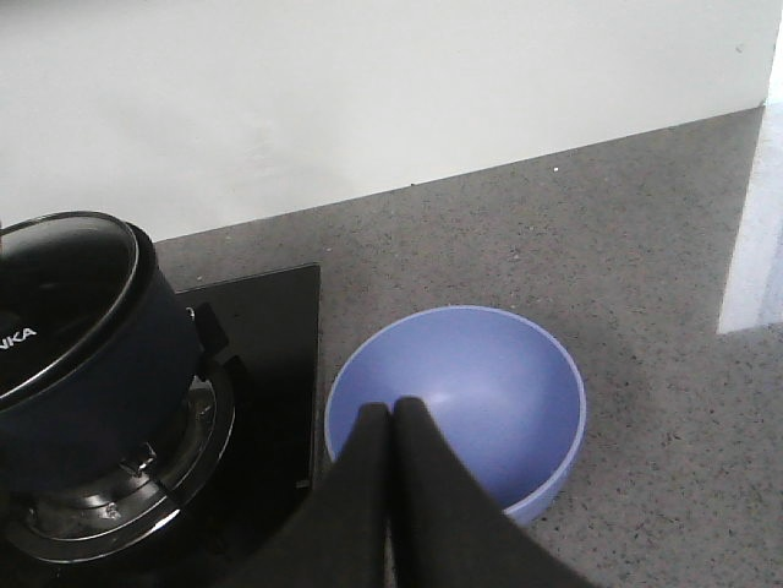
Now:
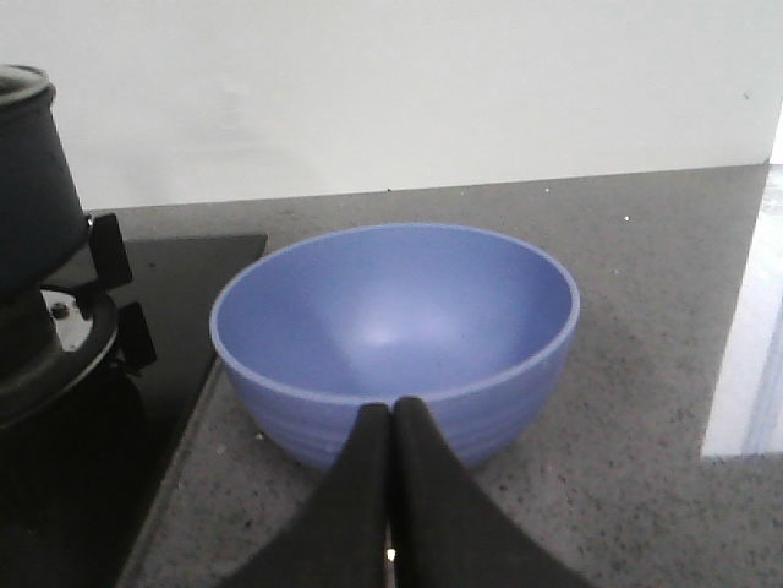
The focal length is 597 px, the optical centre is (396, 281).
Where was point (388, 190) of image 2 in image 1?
[412, 185]
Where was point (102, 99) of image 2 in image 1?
[147, 154]
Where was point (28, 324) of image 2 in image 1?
[176, 416]
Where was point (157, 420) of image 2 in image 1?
[290, 481]
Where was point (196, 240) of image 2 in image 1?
[262, 278]
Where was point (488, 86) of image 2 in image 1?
[493, 81]
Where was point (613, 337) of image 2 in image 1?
[619, 359]
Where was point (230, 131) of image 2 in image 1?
[264, 160]
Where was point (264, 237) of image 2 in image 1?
[317, 267]
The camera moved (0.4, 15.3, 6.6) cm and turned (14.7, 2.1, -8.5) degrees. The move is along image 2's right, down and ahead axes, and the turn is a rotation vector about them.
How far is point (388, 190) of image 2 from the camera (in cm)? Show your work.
Same point in image 1: (412, 185)
Lens distortion: small
Without the rotation = (412, 185) rotated by (-14.7, -2.1, 8.5) degrees = (393, 340)
Disparity in y = 340 − 190 = 150 px
Pixels from centre = 340 − 281 = 59 px
Depth = (focal length × move down − pixels from centre × move ahead) / disparity = (597 × 15.3 − 59 × 6.6) / 150 = (9134.1 − 389.4) / 150 = 8744.7 / 150 = 58.3 cm
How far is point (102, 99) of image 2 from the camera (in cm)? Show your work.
Same point in image 1: (147, 154)
Lens distortion: small
Without the rotation = (147, 154) rotated by (-14.7, -2.1, 8.5) degrees = (139, 271)
Disparity in y = 271 − 99 = 172 px
Pixels from centre = 271 − 281 = -10 px
Depth = (focal length × move down − pixels from centre × move ahead) / disparity = (597 × 15.3 − (-10) × 6.6) / 172 = (9134.1 − (-66)) / 172 = 9200.1 / 172 = 53.5 cm
